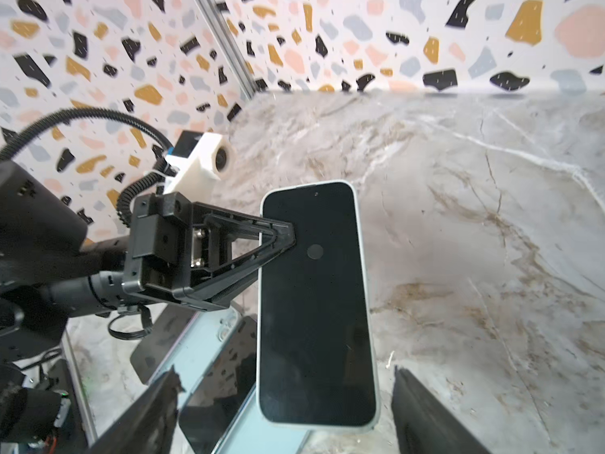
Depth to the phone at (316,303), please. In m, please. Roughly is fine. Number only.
0.18

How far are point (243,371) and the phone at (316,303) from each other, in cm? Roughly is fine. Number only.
21

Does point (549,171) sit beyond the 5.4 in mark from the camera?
yes

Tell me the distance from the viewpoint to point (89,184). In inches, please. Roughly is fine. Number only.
24

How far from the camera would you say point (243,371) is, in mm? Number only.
329

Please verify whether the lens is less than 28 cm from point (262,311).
yes

